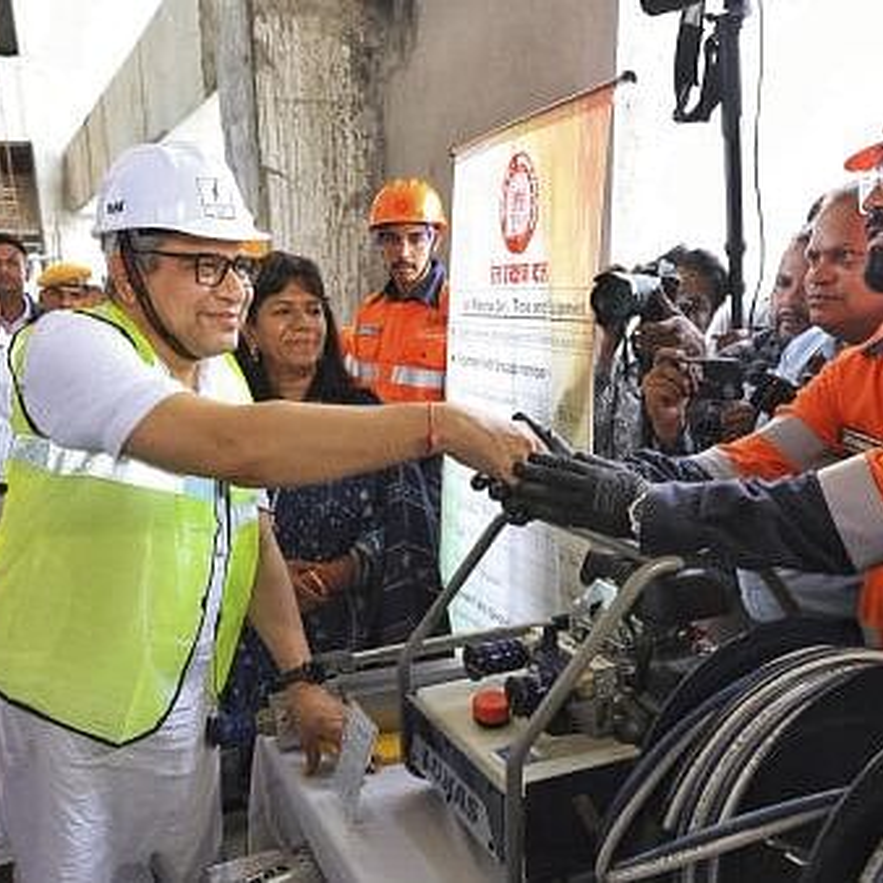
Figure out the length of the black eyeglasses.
17 cm

